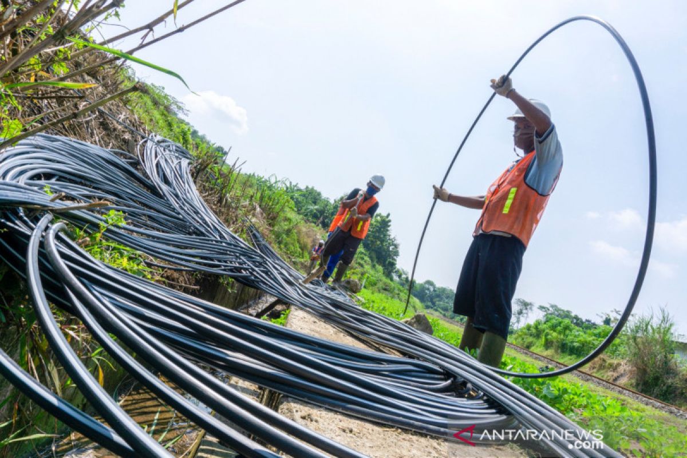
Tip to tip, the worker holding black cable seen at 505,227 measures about 1.60 metres.
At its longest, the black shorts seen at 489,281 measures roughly 0.57 metres.
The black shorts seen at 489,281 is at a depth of 2.95 metres.
